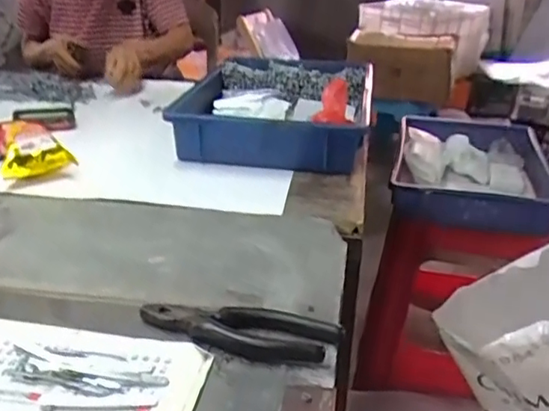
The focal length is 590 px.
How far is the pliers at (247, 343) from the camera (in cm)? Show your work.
Edge pixels: (139, 310), (341, 341)
Physical span across the view ≈ 16.7 cm
Span in pixels = √((341 - 139)² + (341 - 310)²) = 204 px
Distance from the camera = focal length · physical span / span in pixels = 590 · 16.7 / 204 = 48.3 cm
